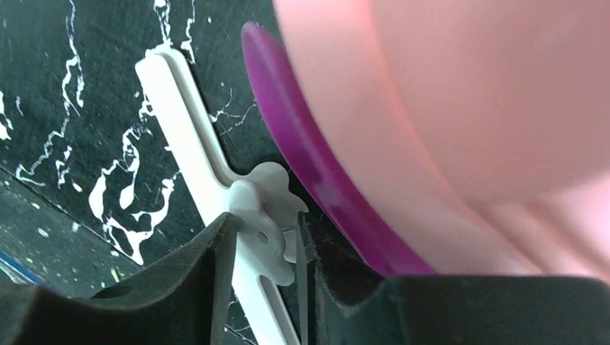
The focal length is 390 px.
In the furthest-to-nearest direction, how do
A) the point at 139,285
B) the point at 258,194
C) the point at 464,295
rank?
1. the point at 258,194
2. the point at 139,285
3. the point at 464,295

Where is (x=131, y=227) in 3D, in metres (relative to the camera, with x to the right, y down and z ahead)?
(-0.087, 0.027, 0.190)

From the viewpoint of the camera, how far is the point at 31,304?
0.035 m

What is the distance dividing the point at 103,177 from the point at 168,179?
0.124 ft

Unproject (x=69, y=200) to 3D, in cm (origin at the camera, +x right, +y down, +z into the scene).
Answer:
(-12.3, 1.5, 19.6)

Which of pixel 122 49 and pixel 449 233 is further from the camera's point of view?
pixel 122 49

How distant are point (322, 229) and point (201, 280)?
0.042m

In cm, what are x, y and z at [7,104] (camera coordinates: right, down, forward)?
(-14.7, -3.3, 18.4)

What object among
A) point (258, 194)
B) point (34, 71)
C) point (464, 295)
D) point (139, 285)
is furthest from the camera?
point (34, 71)

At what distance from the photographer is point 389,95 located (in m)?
0.046

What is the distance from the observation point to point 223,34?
0.139m

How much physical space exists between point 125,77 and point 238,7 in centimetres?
5.9

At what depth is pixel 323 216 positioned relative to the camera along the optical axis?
0.149m

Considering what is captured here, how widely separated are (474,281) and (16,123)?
0.731ft

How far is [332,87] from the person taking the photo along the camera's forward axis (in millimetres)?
51

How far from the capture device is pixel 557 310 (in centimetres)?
3.4

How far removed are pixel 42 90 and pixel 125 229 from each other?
0.076m

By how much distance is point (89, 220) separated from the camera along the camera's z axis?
197mm

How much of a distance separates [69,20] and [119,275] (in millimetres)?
132

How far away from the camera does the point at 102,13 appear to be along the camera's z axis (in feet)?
0.491

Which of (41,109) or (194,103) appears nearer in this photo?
(194,103)

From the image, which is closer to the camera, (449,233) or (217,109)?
(449,233)

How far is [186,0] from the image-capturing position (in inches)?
5.43
